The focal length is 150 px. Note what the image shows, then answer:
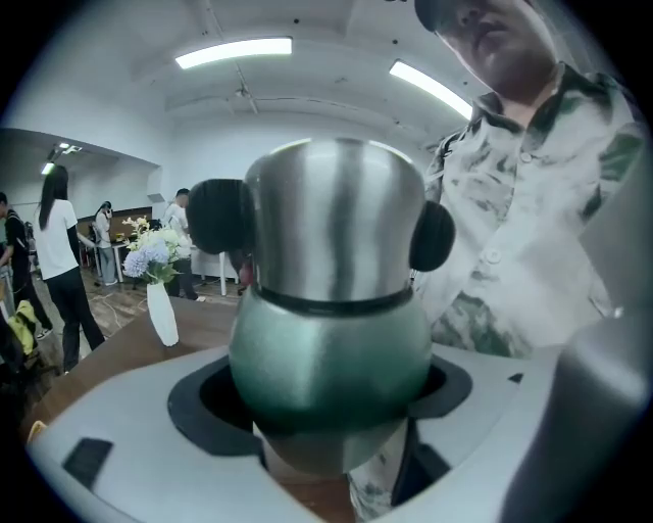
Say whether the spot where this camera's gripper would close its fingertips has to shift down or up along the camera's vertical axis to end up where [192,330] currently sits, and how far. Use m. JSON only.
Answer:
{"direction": "down", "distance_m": 0.199}

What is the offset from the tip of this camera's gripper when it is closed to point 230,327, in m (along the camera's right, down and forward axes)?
(-0.371, 0.196, 0.396)

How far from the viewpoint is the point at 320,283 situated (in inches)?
2.14

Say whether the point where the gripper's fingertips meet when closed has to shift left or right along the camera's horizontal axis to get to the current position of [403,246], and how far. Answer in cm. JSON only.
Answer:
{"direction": "right", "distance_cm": 2.3}

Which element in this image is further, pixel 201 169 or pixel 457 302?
pixel 201 169

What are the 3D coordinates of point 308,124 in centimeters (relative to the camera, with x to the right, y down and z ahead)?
(-27.6, -225.4, 201.0)

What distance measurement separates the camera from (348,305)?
0.054m

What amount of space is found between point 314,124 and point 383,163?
2991mm

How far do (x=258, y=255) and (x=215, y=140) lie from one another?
10.392ft

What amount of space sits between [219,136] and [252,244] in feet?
10.380

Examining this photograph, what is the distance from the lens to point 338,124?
2.069m

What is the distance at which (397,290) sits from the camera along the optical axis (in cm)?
6.1

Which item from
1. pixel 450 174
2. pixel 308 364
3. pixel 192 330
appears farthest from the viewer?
pixel 192 330

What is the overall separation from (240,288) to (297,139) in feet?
8.439

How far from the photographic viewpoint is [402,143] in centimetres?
219.9

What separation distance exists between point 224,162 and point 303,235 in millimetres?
2948

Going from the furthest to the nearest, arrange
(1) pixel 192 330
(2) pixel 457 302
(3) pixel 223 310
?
(3) pixel 223 310, (1) pixel 192 330, (2) pixel 457 302

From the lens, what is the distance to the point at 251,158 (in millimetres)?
2030

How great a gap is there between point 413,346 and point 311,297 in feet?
0.157

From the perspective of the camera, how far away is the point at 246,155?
199.6 cm

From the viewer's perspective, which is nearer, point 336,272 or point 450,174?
point 336,272

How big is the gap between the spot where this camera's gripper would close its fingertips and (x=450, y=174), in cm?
39.7

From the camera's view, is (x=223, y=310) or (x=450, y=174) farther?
(x=223, y=310)

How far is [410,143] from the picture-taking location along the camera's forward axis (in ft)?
7.228

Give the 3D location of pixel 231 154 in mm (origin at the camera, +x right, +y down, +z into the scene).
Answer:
(-1506, -1715, 1936)

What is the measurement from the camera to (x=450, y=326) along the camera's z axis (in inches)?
5.03

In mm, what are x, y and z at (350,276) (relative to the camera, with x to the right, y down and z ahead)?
(9, 5, 54)
